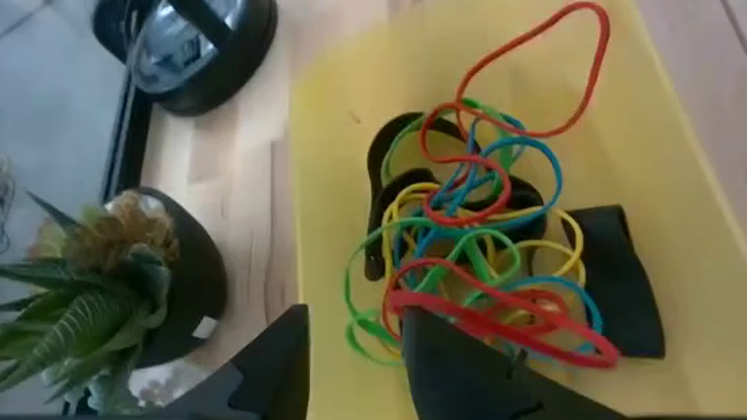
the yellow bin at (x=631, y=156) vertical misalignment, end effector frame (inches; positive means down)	-1.2
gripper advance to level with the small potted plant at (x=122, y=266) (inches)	3.1
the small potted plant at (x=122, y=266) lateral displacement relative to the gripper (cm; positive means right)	-9.5
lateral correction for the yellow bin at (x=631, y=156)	right
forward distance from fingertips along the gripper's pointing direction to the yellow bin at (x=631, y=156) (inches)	3.5
